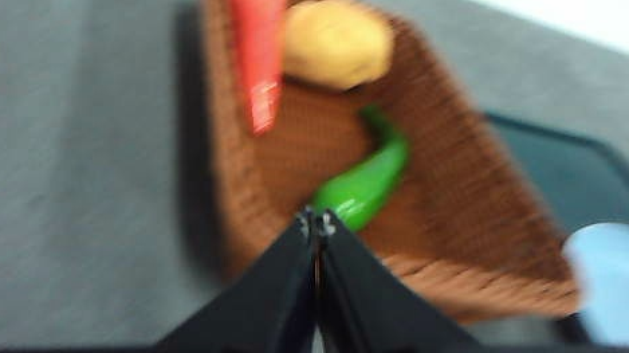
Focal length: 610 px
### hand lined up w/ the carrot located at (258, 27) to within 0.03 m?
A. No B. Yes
A. No

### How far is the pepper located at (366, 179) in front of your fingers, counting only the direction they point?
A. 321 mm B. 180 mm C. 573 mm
B. 180 mm

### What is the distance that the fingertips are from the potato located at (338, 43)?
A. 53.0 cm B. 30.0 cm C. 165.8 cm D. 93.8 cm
B. 30.0 cm

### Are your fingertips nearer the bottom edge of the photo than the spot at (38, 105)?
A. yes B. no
A. yes

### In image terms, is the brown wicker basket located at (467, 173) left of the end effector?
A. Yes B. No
B. No

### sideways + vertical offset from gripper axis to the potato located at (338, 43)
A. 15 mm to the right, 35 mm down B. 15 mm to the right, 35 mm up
A. 15 mm to the right, 35 mm down

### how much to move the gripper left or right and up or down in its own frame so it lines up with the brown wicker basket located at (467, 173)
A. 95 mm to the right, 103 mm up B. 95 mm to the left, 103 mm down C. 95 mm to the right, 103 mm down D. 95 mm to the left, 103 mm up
C. 95 mm to the right, 103 mm down

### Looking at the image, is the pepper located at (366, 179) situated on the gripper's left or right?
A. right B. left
A. right

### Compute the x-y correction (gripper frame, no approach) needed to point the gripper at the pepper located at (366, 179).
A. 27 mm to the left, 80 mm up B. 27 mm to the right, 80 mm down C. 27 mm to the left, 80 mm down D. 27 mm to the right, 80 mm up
B. 27 mm to the right, 80 mm down

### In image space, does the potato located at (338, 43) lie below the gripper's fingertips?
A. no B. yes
A. no

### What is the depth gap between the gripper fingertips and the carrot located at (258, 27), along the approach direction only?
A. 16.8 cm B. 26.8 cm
B. 26.8 cm

